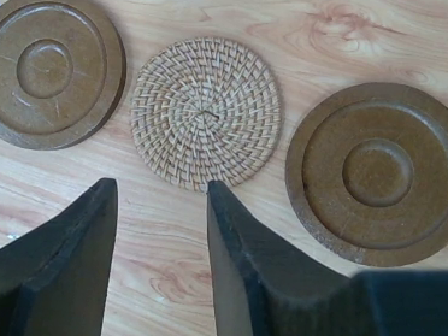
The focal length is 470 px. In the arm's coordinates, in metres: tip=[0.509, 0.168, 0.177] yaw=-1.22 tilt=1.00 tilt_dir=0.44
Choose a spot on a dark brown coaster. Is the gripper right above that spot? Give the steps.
Dark brown coaster: at (383, 166)
Where the gripper would land: (202, 192)
Offset right in the image ≈ 0.110 m
Offset up in the image ≈ 0.015 m
Image right, in the arm's axes = (cos(yaw), sin(yaw)) = (cos(-1.22), sin(-1.22)) = (0.344, -0.939)
Image up, in the arm's axes = (-sin(yaw), cos(yaw)) = (0.939, 0.344)
Move = offset right × image right + offset up × image up = 0.110 × (0.344, -0.939) + 0.015 × (0.939, 0.344) = (0.052, -0.098) m
Target = tip + move = (0.509, 0.168) + (0.052, -0.098) = (0.561, 0.070) m
Length of the move = √(0.052² + (-0.098)²) = 0.111 m
Lined up (within 0.02 m)? 0.111 ≥ 0.02, so no
